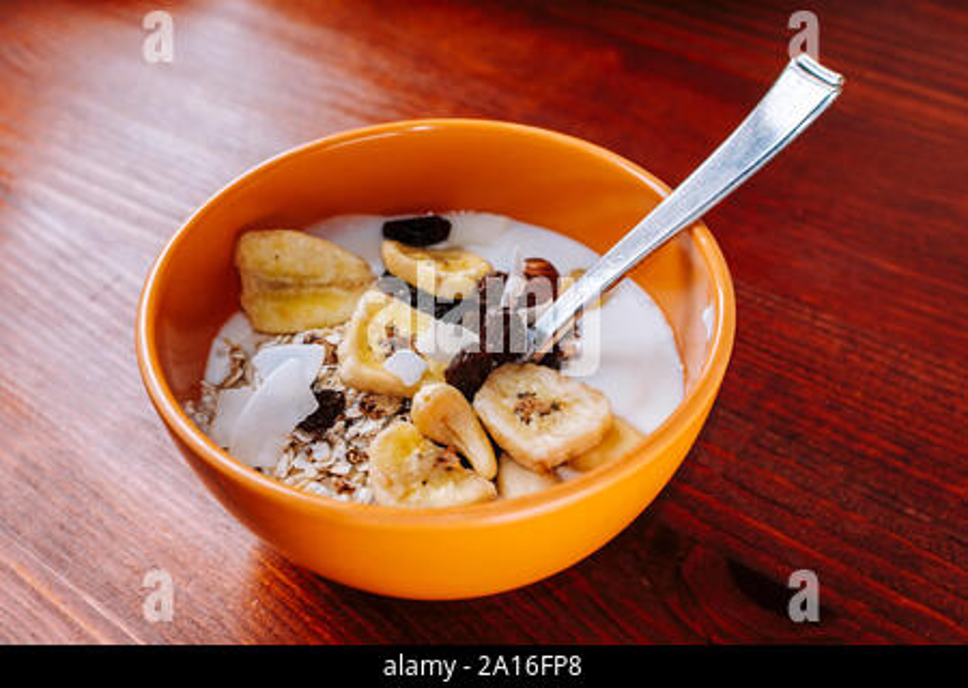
The overall length of the raisin near (418, 228) works out to 1.7 cm.
From the lens, the banana slice near (297, 280) is about 32.7 cm away.
A gripper closing on the banana slice near (297, 280) needs an opening of about 2.6 cm.
The distance between the camera and the raisin near (418, 228) comes out to 34.3 cm.
